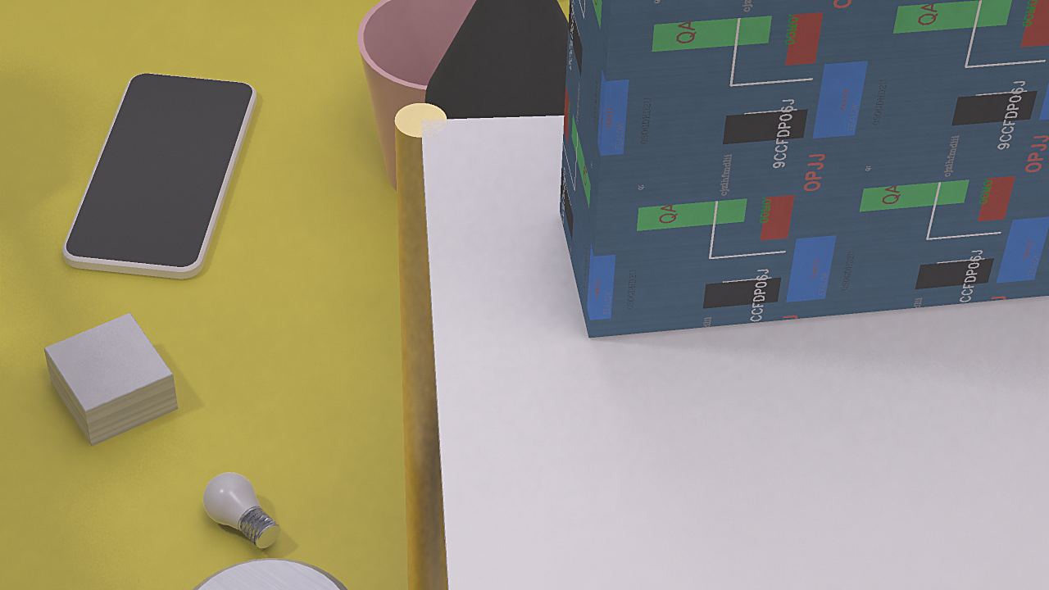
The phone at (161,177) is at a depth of 111 cm.
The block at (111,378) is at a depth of 98 cm.
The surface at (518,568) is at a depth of 57 cm.
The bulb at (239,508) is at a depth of 94 cm.
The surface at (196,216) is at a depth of 109 cm.
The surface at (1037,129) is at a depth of 59 cm.
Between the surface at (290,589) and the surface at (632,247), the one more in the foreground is the surface at (632,247).
